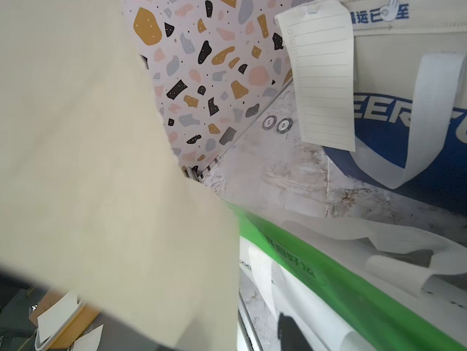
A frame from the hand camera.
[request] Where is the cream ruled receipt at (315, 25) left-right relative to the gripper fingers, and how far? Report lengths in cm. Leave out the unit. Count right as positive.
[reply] +7.3
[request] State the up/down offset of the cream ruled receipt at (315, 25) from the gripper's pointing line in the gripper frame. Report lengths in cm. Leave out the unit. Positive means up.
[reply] +10.7
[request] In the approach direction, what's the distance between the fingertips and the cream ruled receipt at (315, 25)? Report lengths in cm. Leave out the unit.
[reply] 20.8
